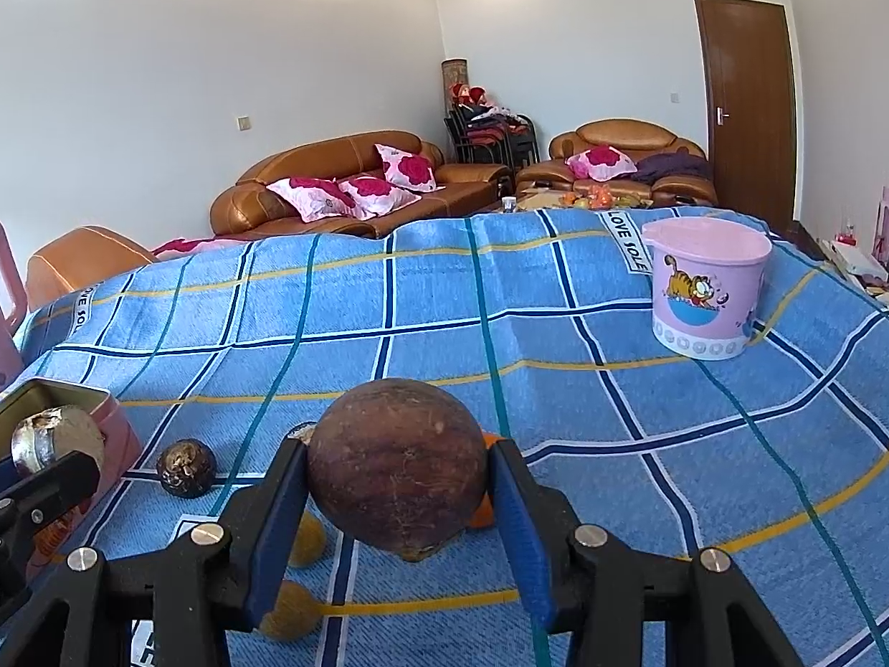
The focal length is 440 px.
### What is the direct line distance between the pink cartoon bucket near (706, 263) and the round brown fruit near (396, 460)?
25 centimetres

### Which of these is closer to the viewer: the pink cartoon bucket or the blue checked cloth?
The pink cartoon bucket

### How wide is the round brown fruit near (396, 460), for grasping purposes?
5 centimetres

